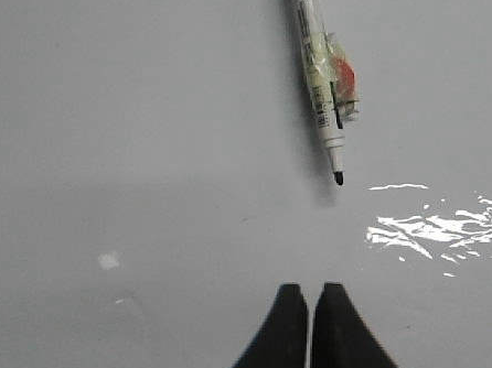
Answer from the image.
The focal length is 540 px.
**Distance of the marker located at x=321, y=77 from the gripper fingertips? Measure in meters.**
My estimate: 0.207 m.

